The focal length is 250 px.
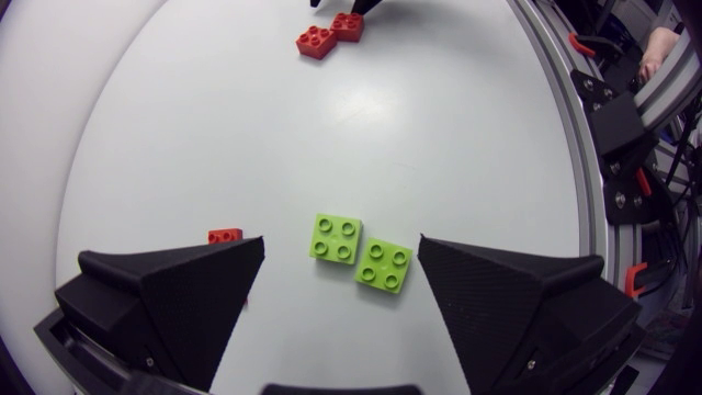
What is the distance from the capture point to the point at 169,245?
0.677ft

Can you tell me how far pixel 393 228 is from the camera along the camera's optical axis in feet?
0.59

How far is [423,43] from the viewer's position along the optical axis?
0.771 ft

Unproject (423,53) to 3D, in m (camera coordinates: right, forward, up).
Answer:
(0.090, 0.230, 0.133)

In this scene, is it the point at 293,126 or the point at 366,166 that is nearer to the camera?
the point at 366,166

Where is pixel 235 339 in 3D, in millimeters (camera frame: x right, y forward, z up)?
(-89, 168, -138)

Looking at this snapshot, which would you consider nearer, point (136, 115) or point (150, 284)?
point (150, 284)

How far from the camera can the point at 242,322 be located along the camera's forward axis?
6.78 inches

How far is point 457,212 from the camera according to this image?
17.5 centimetres

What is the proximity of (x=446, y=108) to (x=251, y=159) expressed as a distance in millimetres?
185

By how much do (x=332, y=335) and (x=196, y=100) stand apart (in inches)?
11.58

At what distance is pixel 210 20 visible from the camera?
337mm

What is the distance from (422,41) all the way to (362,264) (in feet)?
0.78

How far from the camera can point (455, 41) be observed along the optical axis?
9.09 inches

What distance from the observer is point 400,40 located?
241 millimetres

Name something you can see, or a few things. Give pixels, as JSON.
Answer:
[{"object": "single red brick", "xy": [225, 236]}]

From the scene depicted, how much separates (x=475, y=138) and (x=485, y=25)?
0.18m

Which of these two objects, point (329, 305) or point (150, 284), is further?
point (329, 305)
